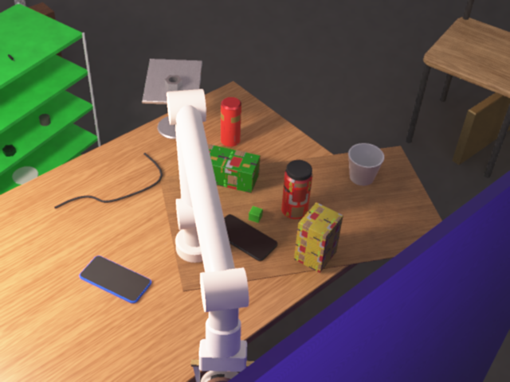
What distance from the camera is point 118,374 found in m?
1.473

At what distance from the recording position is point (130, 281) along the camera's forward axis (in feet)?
5.341

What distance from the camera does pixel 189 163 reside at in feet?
4.671

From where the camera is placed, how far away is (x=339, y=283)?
276.4cm

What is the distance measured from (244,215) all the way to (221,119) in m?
0.281

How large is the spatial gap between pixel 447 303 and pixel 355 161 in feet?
2.372

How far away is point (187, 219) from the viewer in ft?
5.210

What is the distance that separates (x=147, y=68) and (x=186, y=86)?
186.1 cm

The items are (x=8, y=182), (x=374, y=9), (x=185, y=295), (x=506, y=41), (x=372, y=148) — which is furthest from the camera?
(x=374, y=9)

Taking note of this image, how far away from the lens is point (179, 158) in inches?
61.72

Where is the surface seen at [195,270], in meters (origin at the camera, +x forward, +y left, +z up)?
(1.663, 0.135, -0.182)

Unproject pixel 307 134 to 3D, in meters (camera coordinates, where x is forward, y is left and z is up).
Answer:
(3.365, -0.240, 0.262)

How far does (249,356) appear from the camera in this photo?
2.527 meters

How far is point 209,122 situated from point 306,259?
55.7 centimetres

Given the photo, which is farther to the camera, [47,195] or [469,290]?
[47,195]

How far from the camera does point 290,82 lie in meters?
3.637

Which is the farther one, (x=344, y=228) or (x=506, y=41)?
(x=506, y=41)
